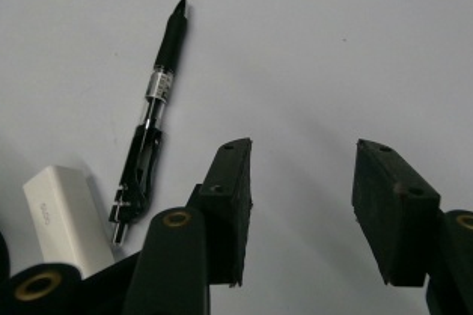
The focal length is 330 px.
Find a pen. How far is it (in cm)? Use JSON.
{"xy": [149, 119], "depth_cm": 17.0}
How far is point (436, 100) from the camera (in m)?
0.178
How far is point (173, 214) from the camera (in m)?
0.073
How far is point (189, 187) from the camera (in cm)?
16.6
